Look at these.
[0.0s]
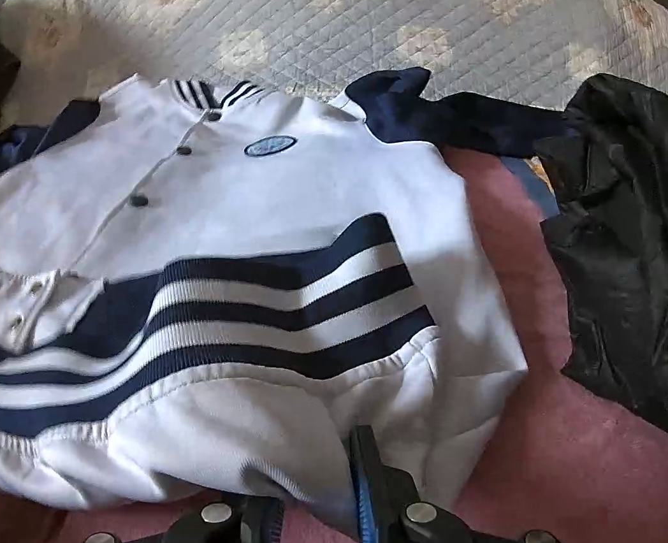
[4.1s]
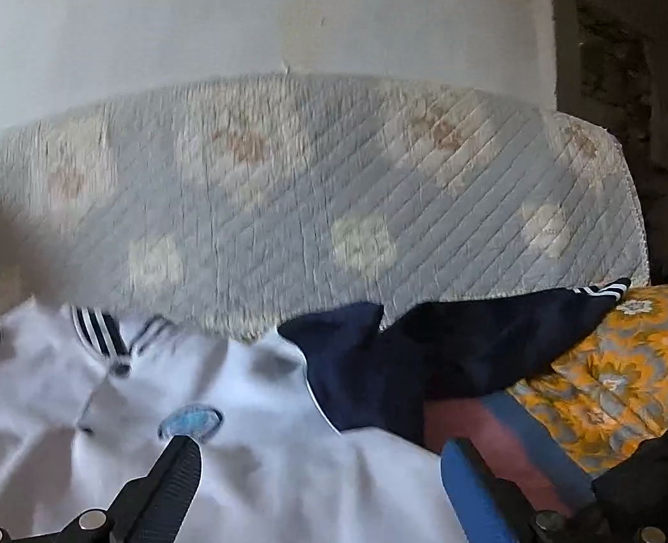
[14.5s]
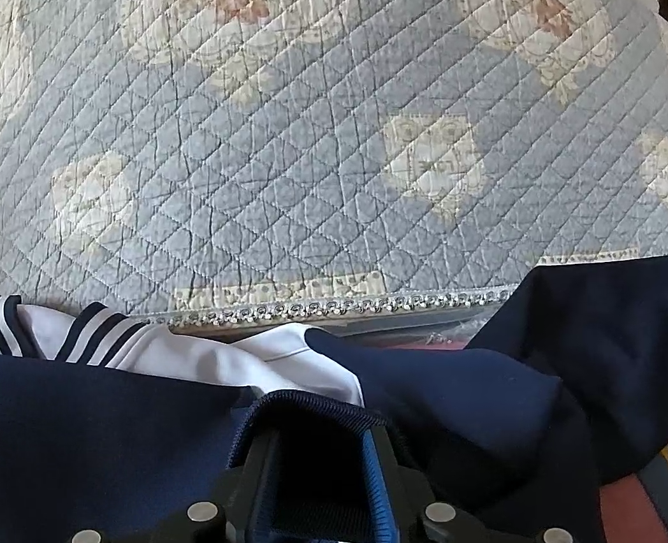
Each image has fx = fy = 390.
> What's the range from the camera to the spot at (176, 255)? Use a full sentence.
As far as I can tell, the spot at (176, 255) is 0.284m from the camera.
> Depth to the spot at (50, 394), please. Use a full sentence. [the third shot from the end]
Along the camera's viewing axis, the spot at (50, 394) is 0.141m out.
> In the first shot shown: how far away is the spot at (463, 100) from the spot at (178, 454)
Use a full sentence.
The spot at (178, 454) and the spot at (463, 100) sit about 0.552m from each other.
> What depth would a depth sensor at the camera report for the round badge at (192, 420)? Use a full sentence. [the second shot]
The round badge at (192, 420) sits 0.309m from the camera.
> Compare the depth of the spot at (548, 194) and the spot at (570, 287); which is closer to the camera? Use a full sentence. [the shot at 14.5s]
Comparing how far the spot at (548, 194) and the spot at (570, 287) are from the camera, the nearer is the spot at (570, 287).
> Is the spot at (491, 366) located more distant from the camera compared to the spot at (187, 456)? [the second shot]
Yep
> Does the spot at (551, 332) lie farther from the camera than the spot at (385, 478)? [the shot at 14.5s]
Yep
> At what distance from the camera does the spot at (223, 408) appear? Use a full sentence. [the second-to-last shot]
The distance between the camera and the spot at (223, 408) comes out to 0.323m.
